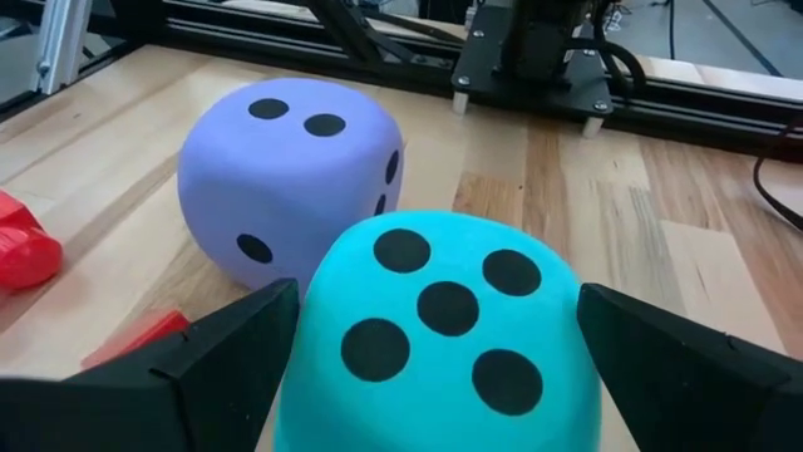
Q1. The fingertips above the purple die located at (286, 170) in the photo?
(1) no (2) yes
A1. 1

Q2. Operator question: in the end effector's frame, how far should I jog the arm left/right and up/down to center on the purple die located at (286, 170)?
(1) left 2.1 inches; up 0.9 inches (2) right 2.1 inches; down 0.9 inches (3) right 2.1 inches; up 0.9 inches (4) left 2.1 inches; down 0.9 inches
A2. 1

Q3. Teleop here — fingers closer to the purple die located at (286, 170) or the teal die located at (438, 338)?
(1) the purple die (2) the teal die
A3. 2

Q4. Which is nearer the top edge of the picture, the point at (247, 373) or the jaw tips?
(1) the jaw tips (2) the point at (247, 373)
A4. 1

